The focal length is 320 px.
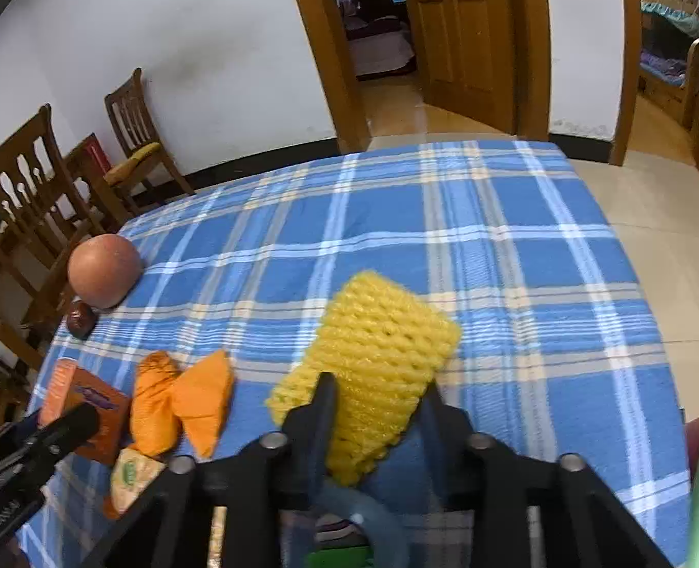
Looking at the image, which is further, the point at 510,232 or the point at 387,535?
the point at 510,232

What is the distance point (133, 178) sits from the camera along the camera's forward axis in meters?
1.265

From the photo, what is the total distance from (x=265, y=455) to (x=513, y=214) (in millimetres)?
185

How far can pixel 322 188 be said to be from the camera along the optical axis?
0.250m

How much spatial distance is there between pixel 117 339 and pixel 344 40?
1498 mm

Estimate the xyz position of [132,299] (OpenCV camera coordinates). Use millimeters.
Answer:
(-196, 10, 235)

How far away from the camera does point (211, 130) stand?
1462 millimetres

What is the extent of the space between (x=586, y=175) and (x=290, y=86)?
1.383 m

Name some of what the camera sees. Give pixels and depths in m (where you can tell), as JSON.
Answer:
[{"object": "yellow foam fruit net", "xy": [379, 346]}, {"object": "pale snack packet", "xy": [133, 475], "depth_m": 0.105}]

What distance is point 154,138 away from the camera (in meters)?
1.400

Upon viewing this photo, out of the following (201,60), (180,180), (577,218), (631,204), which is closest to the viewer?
(577,218)

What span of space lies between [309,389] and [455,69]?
6.353 ft

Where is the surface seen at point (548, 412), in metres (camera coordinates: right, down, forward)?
(0.080, 0.051, 0.101)

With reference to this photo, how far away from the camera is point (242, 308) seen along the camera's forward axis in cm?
18.4

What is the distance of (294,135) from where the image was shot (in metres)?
1.440

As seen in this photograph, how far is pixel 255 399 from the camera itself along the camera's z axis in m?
0.143

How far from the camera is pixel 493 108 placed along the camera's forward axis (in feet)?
4.463

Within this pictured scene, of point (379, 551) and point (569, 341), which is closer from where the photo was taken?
point (379, 551)
